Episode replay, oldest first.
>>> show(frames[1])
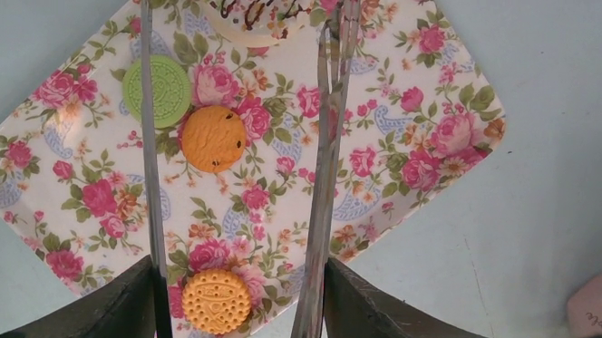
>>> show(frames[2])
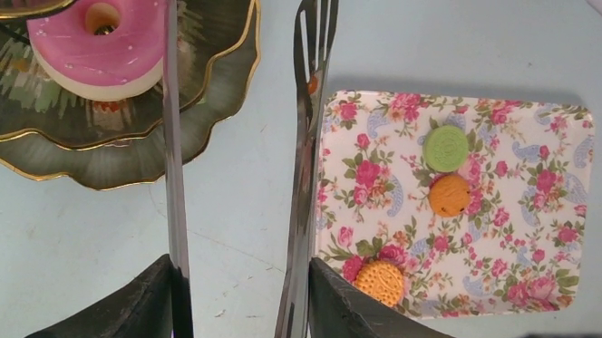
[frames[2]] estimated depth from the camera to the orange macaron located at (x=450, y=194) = 37.9 cm.
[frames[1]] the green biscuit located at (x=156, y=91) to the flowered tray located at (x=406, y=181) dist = 17.6 cm.
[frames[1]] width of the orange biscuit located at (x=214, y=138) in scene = 4.3 cm.
